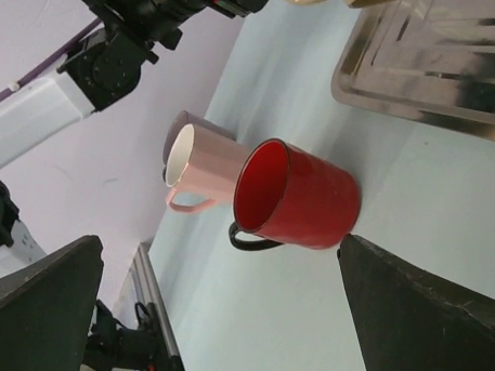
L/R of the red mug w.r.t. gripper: right
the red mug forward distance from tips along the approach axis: 14 cm
